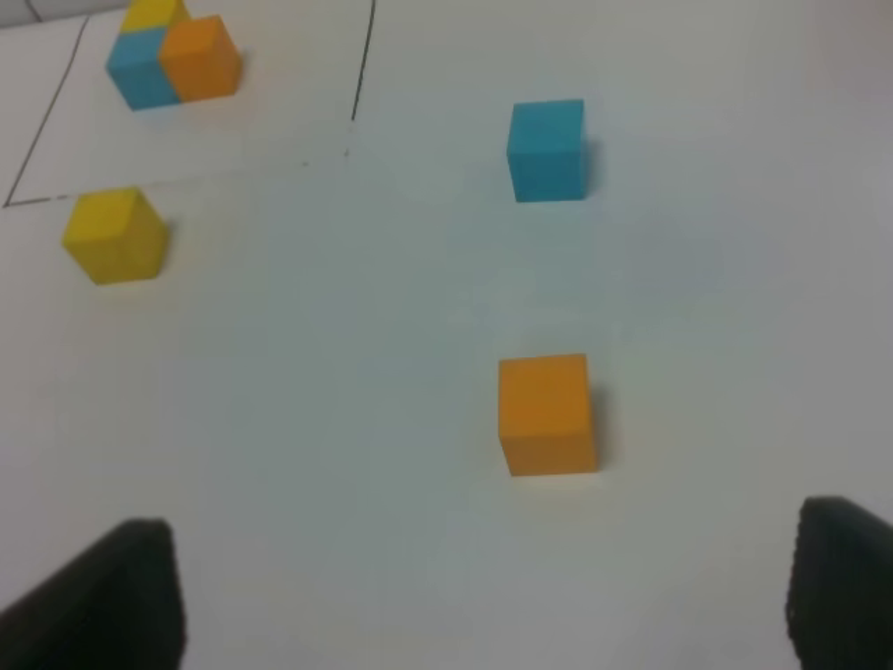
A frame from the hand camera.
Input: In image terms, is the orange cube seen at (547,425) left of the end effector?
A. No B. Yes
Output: A
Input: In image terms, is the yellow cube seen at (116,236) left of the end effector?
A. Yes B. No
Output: A
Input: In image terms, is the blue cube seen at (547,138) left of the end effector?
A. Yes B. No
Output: B
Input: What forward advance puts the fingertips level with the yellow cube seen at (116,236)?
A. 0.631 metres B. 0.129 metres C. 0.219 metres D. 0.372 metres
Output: D
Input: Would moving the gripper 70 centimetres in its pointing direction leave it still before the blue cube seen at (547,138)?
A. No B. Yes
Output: A
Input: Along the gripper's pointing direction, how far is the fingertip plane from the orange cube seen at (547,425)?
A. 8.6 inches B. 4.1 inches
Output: A
